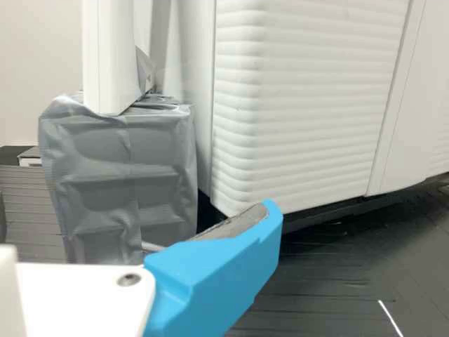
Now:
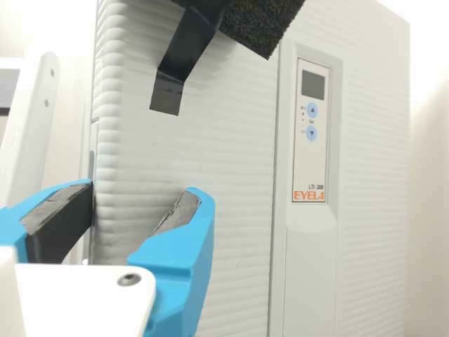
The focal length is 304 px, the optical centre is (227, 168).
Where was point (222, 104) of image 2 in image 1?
out of view
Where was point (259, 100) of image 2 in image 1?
out of view
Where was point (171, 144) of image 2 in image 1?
out of view
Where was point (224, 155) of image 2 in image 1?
out of view
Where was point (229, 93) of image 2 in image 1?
out of view
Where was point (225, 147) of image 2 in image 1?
out of view
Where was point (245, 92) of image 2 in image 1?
out of view
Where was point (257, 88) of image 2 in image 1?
out of view
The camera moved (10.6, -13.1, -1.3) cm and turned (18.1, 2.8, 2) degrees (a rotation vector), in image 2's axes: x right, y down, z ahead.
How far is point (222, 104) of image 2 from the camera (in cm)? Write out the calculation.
Match in image 1: out of view, so can't triangulate
Depth by eye ≈ 14.8 cm
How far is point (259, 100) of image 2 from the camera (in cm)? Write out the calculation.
Match in image 1: out of view, so can't triangulate
Depth by eye ≈ 16.0 cm
